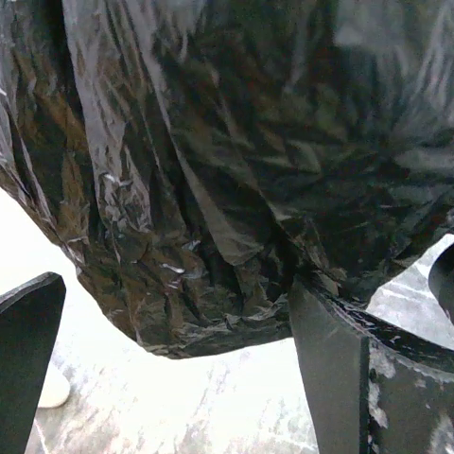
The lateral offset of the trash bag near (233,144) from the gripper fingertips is 0.015 m to the right.
